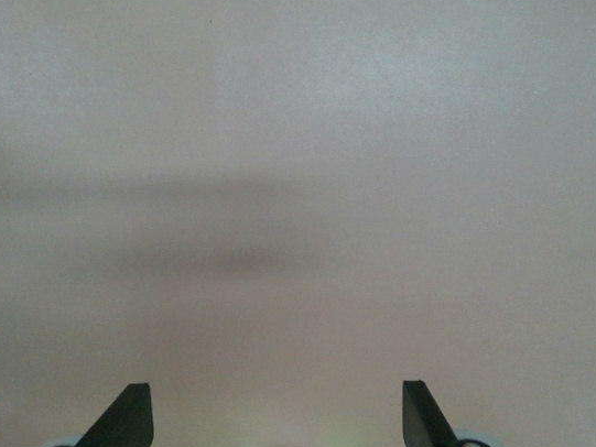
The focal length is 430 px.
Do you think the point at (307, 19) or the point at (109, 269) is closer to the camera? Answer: The point at (307, 19).
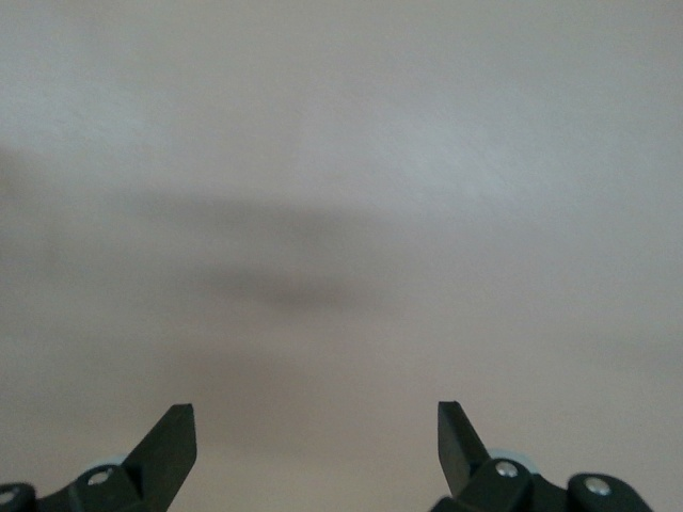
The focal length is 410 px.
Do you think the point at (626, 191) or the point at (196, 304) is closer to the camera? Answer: The point at (626, 191).
